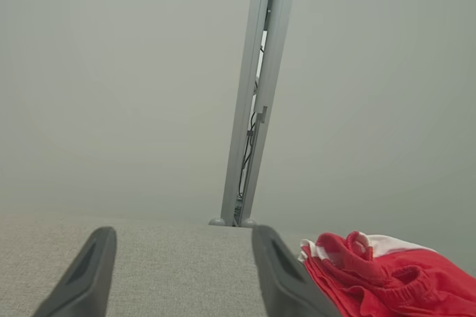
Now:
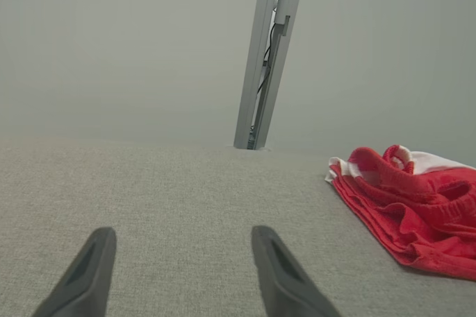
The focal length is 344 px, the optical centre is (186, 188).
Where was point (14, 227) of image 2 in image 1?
[12, 309]
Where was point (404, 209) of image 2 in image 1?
[363, 292]
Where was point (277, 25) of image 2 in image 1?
[257, 112]
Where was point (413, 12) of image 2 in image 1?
[377, 100]
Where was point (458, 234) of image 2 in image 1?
[412, 316]
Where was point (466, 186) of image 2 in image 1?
[415, 272]
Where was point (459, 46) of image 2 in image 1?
[422, 128]
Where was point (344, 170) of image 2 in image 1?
[313, 252]
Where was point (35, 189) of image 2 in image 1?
[32, 271]
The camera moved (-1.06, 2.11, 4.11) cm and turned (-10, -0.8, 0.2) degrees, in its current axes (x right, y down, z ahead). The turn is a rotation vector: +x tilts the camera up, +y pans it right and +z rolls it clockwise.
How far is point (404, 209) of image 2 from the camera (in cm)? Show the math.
In image 1: (363, 292)
Lens distortion: small
Corrected for the turn = (363, 292) rotated by (10, 0.8, -0.2) degrees = (363, 229)
Disparity in x = 363 - 404 = -41 px
Pixels from centre = 363 - 186 = 177 px
Depth = (focal length * move right - pixels from centre * move ahead) / disparity = (344 * (-1.06) - 177 * 4.11) / (-41) = (-364.64 - 727.47) / (-41) = -1092.11 / (-41) = 26.6 cm
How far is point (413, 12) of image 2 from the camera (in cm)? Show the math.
In image 1: (377, 100)
Lens distortion: too large to triangulate
Depth ~ 58.3 cm
